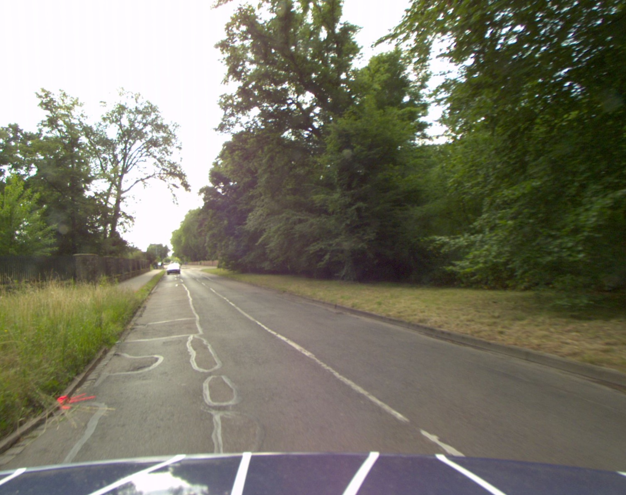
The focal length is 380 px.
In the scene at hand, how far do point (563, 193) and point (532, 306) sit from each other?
3285 millimetres

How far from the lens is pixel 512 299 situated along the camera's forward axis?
41.8 feet

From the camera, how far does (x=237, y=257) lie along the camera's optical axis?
40899 mm

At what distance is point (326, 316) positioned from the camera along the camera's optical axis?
1209cm

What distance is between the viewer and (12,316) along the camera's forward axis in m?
6.07

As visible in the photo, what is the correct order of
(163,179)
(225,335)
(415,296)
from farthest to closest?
(163,179) → (415,296) → (225,335)

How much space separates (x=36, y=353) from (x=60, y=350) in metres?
0.45

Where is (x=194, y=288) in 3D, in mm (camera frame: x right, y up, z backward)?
(-7153, -2439, -21484)

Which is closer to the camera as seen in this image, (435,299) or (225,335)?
(225,335)

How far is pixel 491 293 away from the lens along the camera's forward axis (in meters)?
15.2

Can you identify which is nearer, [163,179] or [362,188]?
[362,188]

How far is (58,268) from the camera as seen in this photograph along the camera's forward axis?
16.7 m

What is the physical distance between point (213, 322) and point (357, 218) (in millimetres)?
9096

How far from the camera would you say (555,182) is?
30.1ft

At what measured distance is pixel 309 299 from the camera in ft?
51.2

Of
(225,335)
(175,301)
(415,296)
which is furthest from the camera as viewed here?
(175,301)

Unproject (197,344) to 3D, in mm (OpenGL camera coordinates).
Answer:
(-2412, -2002, -7371)

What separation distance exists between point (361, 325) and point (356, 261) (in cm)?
808

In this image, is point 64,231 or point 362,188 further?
point 64,231

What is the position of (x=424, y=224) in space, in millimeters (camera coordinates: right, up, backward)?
(4587, 956, -17475)

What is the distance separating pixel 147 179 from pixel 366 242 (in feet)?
137

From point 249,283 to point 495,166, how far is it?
724 inches

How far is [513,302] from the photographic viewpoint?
11956mm
